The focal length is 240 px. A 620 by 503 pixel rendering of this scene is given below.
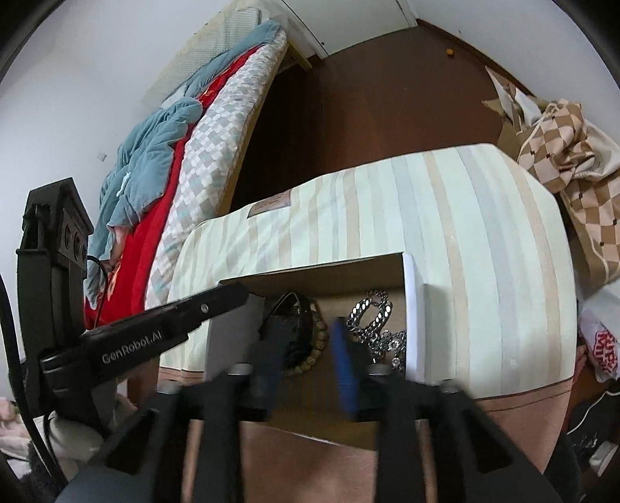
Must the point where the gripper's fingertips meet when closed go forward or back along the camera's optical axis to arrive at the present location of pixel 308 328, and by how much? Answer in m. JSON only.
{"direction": "forward", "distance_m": 0.085}

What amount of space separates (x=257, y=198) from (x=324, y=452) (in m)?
1.121

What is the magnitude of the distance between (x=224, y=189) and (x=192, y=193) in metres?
0.086

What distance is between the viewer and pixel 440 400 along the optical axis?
0.065 metres

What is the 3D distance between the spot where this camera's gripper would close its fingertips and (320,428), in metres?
0.083

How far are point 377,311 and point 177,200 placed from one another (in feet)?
1.790

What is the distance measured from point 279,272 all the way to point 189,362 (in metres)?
0.224

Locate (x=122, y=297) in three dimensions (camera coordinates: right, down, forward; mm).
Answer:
(-484, 91, 479)

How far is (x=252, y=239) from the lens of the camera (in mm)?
321

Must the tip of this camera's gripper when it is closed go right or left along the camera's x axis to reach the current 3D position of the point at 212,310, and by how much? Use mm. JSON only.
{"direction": "left", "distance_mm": 62}

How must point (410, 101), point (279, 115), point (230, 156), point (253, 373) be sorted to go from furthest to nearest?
point (279, 115)
point (410, 101)
point (230, 156)
point (253, 373)

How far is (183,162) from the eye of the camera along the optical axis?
589 mm

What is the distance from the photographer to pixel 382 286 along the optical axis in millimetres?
197

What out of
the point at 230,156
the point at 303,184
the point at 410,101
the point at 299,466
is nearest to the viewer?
the point at 299,466

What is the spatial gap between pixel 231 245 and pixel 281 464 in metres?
0.298

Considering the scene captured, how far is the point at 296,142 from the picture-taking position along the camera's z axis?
114.8 cm

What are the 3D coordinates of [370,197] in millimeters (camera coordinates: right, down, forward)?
(66, -70, 243)

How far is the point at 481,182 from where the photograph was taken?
17.1 centimetres

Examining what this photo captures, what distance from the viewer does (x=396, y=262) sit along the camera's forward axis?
14.7 cm

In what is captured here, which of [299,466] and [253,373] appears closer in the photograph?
[253,373]

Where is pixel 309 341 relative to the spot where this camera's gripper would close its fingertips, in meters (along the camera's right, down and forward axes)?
(0.000, 0.036, 0.083)

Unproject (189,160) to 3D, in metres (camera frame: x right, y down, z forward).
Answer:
(-0.340, -0.294, 0.579)

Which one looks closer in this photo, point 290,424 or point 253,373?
point 253,373

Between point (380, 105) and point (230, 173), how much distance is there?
83.0 centimetres

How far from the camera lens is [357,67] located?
116.8cm

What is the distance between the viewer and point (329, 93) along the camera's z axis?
1.188m
